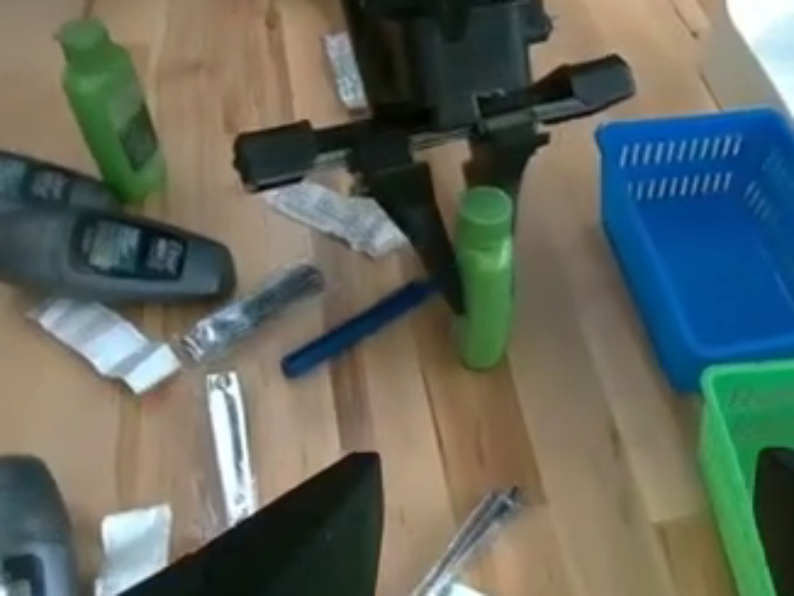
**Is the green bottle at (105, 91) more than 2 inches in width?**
No

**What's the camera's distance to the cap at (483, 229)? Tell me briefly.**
Roughly 12.8 inches from the viewpoint.

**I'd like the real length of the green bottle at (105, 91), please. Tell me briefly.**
Maybe 3.7 inches.

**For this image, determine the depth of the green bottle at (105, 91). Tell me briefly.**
Somewhere near 15.0 inches.

